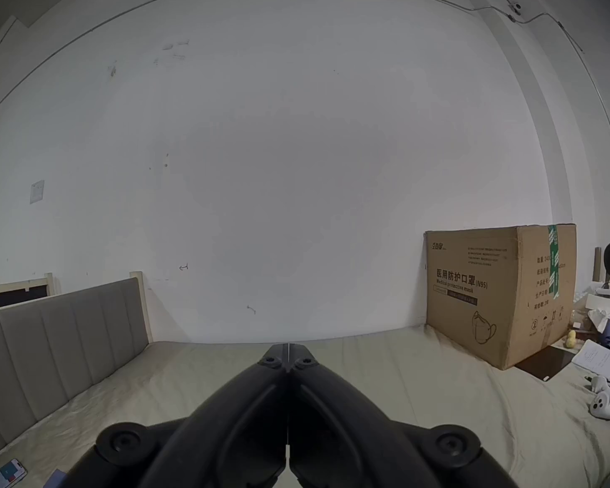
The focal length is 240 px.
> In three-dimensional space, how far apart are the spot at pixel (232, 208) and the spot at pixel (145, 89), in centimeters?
103.3
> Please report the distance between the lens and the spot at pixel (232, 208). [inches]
44.0
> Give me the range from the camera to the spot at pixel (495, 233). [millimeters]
674
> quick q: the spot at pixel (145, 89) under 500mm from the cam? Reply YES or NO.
NO
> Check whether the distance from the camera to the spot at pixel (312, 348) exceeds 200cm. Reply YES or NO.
NO
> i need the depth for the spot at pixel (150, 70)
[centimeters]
105.9
